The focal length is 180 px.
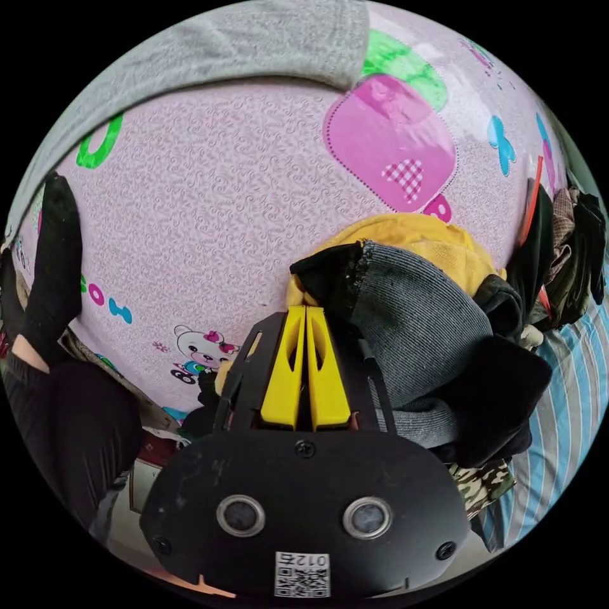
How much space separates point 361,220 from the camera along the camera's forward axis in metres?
0.120

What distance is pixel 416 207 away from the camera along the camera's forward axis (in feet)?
0.374

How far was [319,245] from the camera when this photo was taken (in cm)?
13.1
